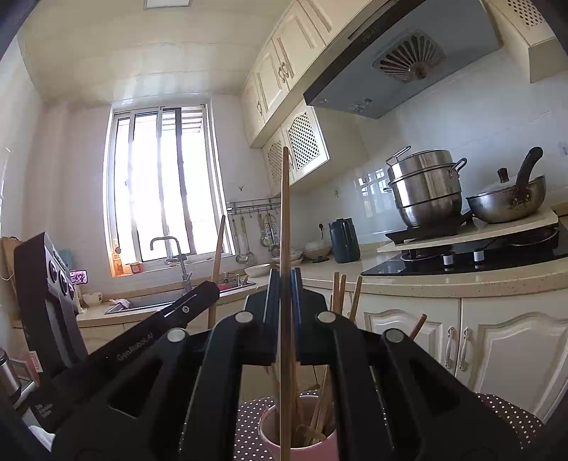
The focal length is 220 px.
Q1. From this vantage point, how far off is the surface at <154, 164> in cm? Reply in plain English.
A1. Looking through the camera, the surface at <154, 164> is about 147.6 centimeters away.

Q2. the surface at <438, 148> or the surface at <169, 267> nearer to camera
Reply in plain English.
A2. Checking the surface at <438, 148> against the surface at <169, 267>, the one with less depth is the surface at <438, 148>.

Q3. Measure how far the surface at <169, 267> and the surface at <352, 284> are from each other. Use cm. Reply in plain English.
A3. As the crow flies, the surface at <169, 267> to the surface at <352, 284> is 120.0 centimeters.

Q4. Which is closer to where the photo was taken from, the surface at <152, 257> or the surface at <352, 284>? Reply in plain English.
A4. Looking at the surface at <152, 257> and the surface at <352, 284>, what sits nearer the lens is the surface at <352, 284>.

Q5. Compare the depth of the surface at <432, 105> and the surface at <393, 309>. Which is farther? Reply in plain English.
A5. Comparing how far the surface at <432, 105> and the surface at <393, 309> are from the camera, the farther is the surface at <432, 105>.

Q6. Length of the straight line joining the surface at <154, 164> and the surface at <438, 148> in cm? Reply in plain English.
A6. The surface at <438, 148> lies at a distance from the surface at <154, 164> of about 189.1 centimeters.

